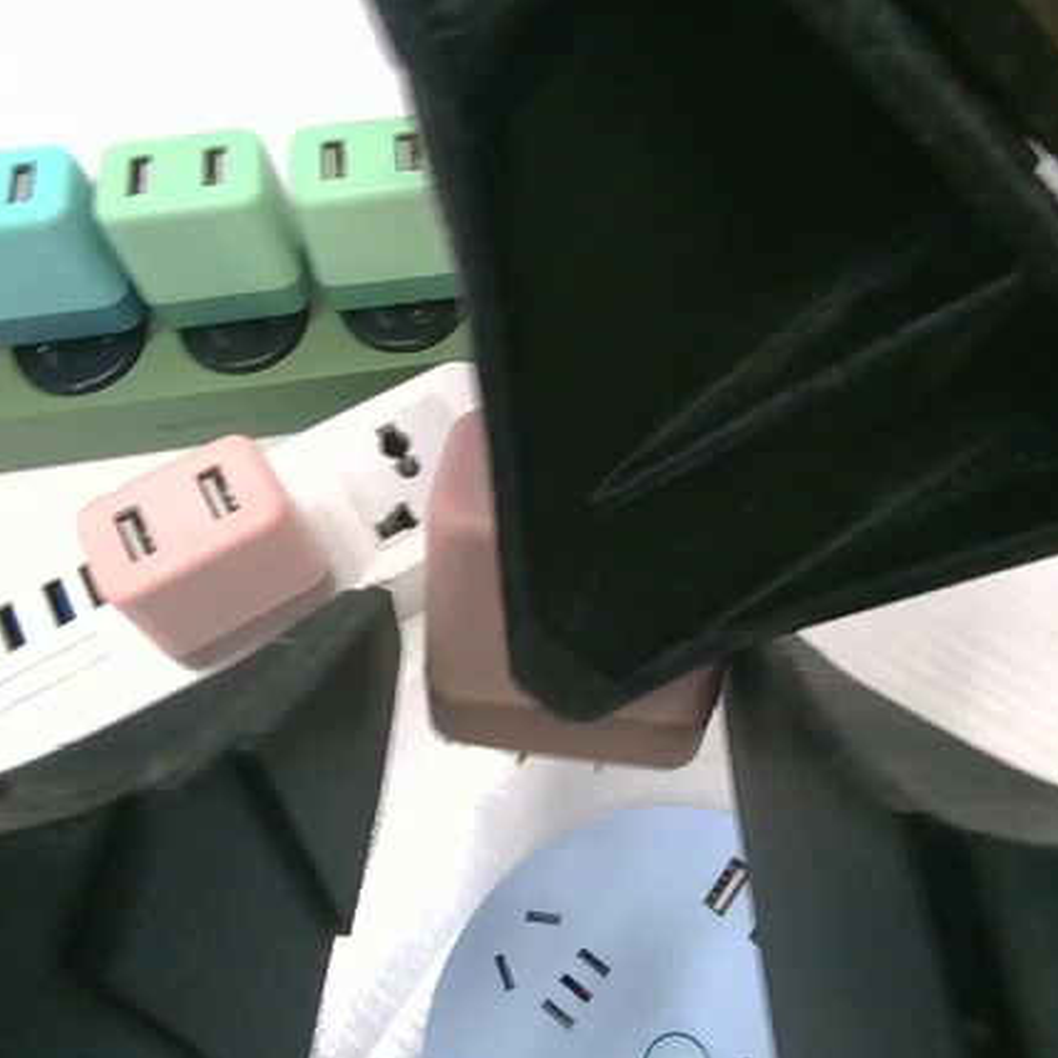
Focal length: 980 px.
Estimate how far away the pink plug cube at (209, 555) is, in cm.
18.6
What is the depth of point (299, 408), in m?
0.276
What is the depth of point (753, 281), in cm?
7.9
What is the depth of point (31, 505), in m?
0.277
